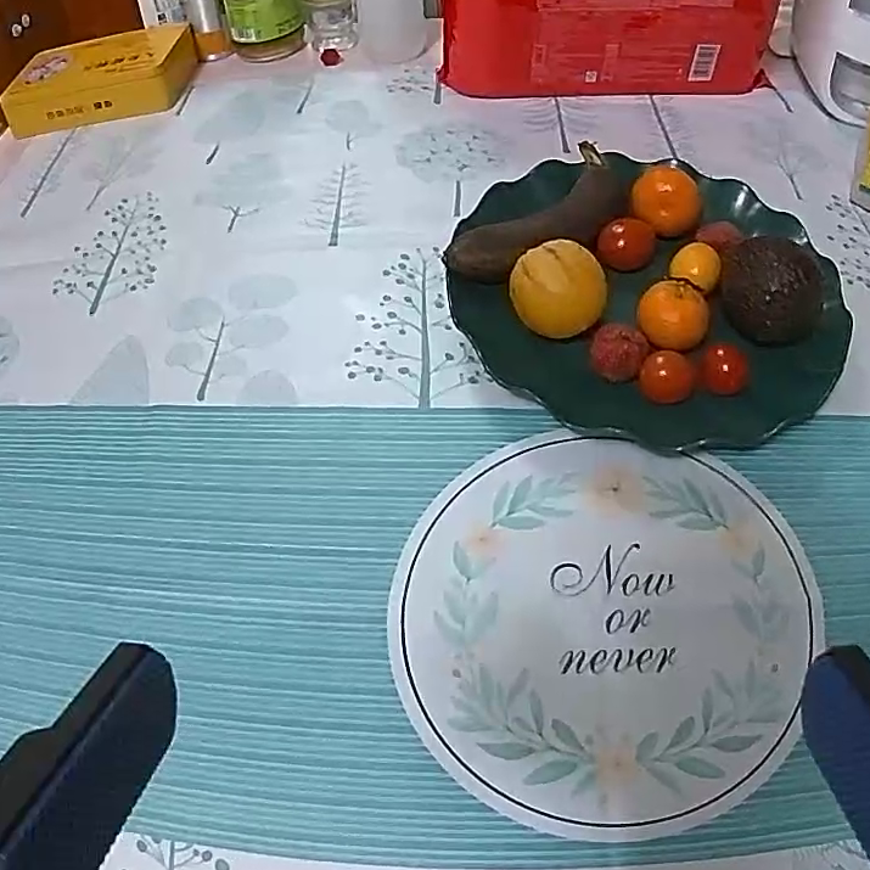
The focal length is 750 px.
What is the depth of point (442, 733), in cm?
29.5
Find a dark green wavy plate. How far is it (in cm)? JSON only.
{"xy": [801, 394], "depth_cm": 37.5}
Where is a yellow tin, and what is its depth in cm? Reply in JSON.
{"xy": [101, 80], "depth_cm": 54.8}
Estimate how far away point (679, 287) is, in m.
0.39
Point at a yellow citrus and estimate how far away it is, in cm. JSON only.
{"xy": [557, 290], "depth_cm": 37.7}
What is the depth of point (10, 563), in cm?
33.5
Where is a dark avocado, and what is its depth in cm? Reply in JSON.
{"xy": [770, 290], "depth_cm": 37.2}
